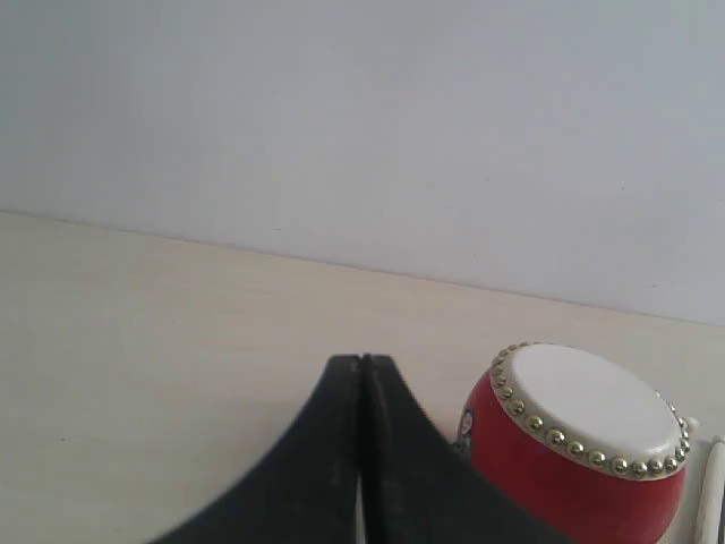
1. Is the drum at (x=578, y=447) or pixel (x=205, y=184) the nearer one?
the drum at (x=578, y=447)
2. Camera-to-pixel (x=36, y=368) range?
0.440 m
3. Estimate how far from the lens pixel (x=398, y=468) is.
0.075 m
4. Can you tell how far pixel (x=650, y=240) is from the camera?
0.701 m
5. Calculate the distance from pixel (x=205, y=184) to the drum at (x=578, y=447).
0.476 m
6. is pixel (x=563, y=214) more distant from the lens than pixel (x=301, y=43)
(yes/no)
yes
